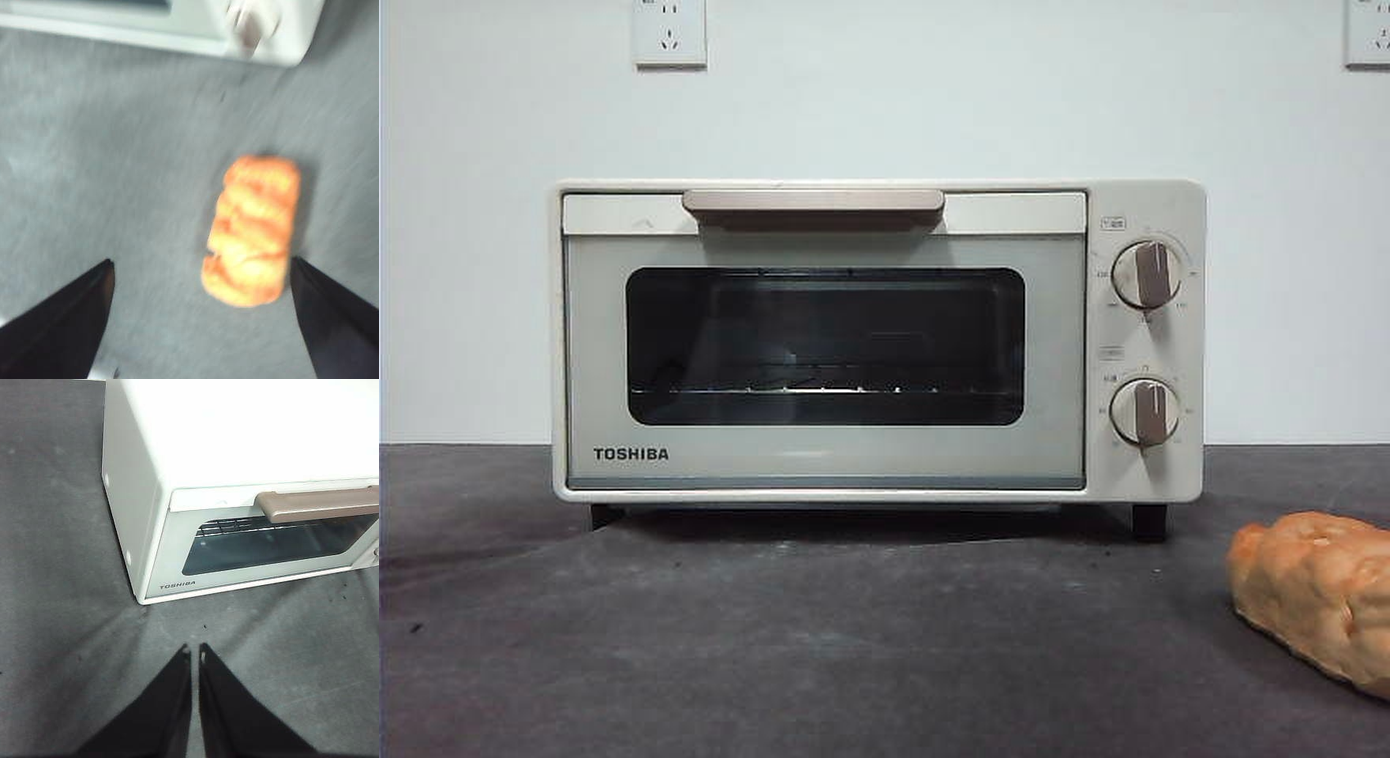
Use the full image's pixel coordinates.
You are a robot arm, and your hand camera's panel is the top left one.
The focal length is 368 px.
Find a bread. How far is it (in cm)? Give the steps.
Position in the image: (253, 230)
Opposite edges: (240, 306), (260, 157)
Size in pixels = √((260 − 240)² + (306 − 157)²) = 150 px
True size ≈ 10.8 cm
Depth = focal length × true size / size in pixels = 368 × 10.8 / 150 = 26.5 cm
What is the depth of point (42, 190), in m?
0.369
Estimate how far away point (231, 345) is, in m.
0.272
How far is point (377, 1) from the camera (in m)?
0.319
